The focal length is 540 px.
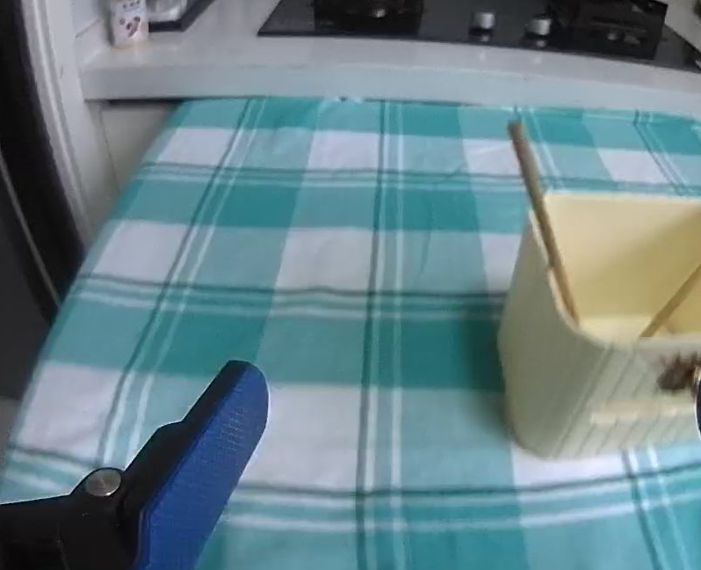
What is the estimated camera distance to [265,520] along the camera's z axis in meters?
0.30

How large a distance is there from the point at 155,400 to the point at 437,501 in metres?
0.20

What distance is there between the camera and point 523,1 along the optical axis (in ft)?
2.88

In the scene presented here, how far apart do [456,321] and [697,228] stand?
0.643 feet

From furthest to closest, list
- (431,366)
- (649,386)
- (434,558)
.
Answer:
(431,366), (434,558), (649,386)

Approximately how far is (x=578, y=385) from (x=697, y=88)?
0.63 m

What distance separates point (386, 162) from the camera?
0.57 metres

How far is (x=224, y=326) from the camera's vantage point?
16.31 inches

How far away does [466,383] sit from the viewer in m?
0.37

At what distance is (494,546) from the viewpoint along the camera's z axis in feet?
0.94

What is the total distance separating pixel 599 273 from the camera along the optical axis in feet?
1.18

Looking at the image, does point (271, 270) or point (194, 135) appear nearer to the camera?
point (271, 270)

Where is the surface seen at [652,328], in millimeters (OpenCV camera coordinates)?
(194, 33, 315)

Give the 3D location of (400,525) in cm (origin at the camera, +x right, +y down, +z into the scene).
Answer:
(2.3, 14.4, 30.2)

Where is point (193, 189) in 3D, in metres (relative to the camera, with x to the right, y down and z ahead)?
(-0.165, -0.093, 0.541)

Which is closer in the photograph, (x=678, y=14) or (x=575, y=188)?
(x=575, y=188)

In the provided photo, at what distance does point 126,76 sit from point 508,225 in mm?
535

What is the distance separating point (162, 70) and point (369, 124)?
0.954 feet

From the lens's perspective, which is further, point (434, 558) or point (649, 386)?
point (434, 558)

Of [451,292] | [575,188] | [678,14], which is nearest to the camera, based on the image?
[451,292]

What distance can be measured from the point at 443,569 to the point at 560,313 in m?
0.16

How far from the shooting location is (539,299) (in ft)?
0.95

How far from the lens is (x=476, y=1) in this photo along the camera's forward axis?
0.84m
